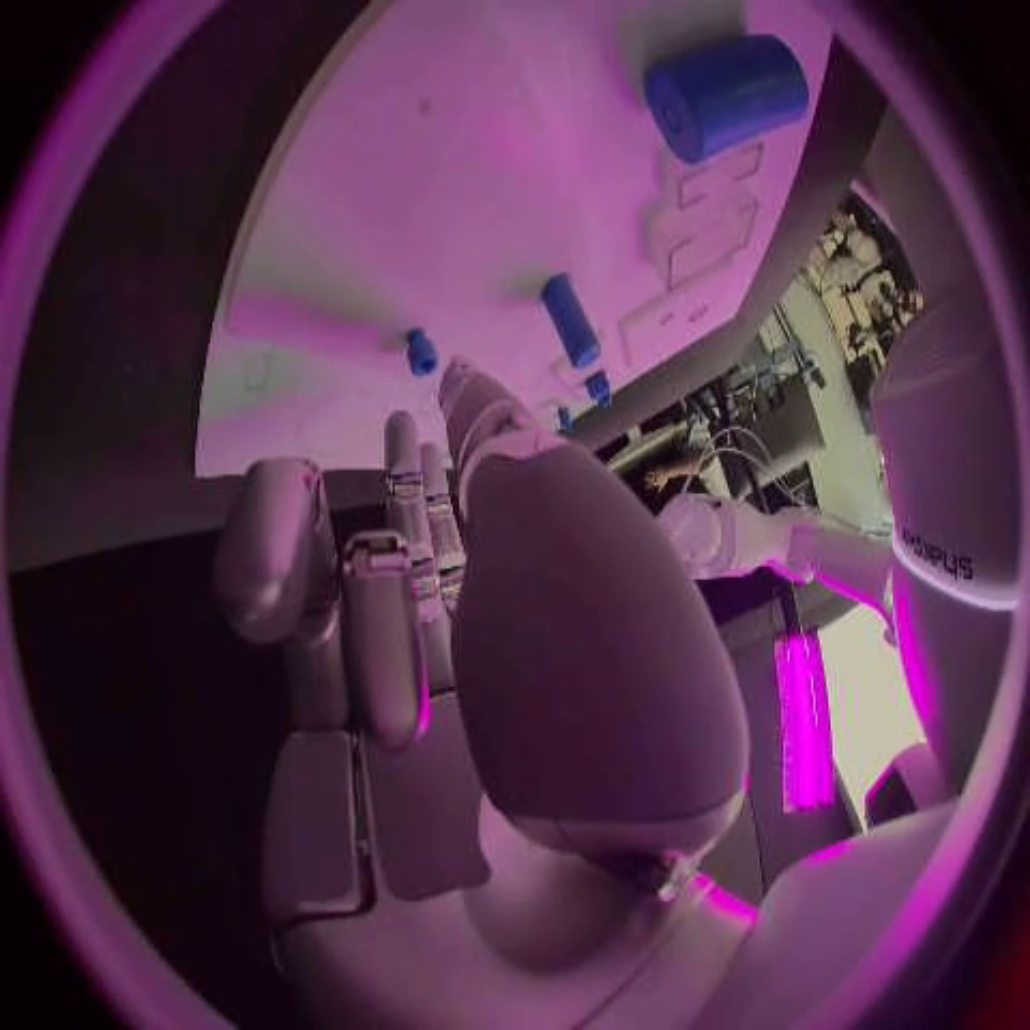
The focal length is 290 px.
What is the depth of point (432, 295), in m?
0.118
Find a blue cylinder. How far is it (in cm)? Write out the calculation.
Position in the image: (563, 305)
Edge pixels: (551, 280), (589, 362)
Size in pixels = √((589 - 551)² + (362 - 280)²) = 90 px
Actual size ≈ 4.2 cm
Distance from the camera = focal length · actual size / size in pixels = 290 · 4.2 / 90 = 13.5 cm
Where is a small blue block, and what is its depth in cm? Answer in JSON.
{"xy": [423, 359], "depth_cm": 11.5}
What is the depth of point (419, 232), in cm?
8.7
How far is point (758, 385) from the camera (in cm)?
108.6
